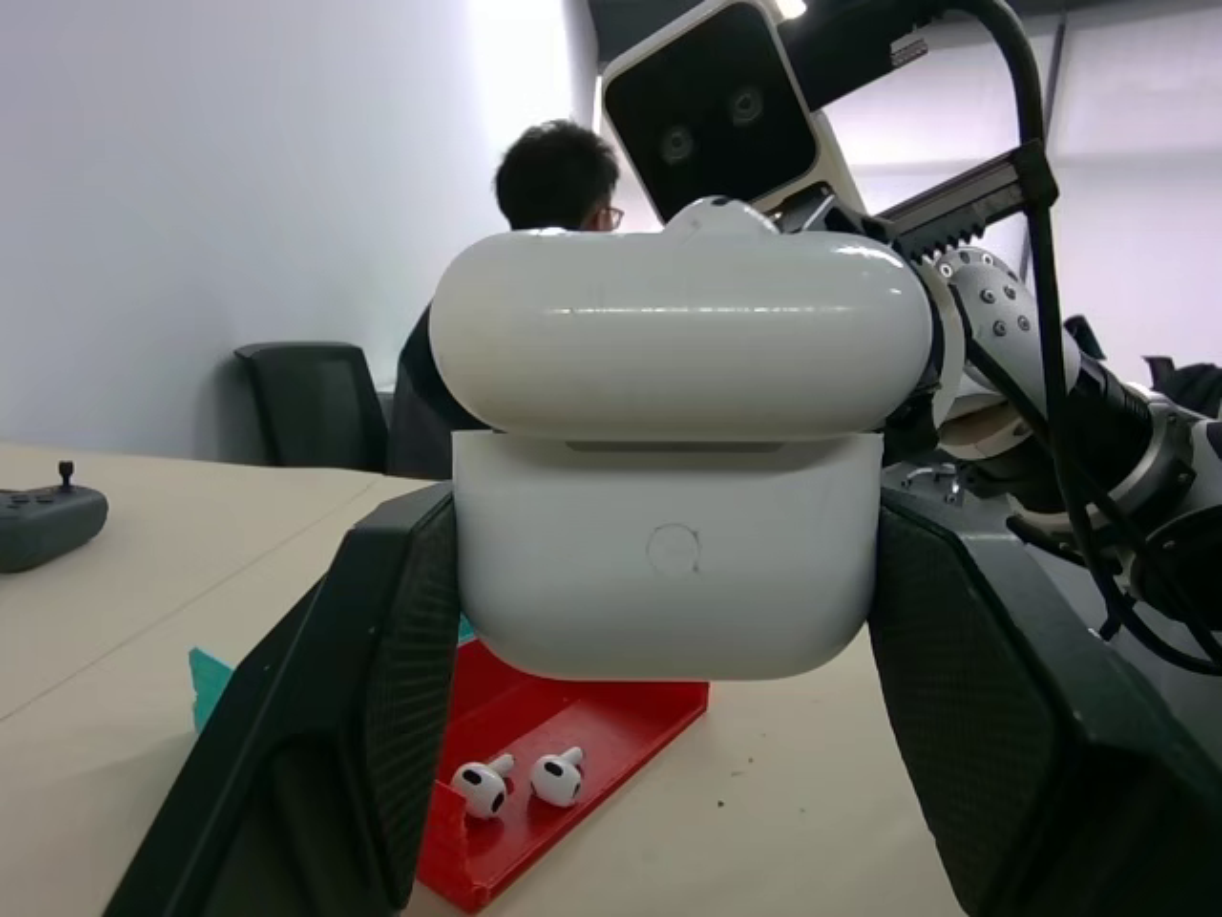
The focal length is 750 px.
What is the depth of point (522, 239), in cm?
8.2
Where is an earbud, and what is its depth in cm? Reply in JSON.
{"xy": [482, 782], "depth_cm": 25.7}
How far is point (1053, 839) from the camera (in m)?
0.061
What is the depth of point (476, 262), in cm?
8.0
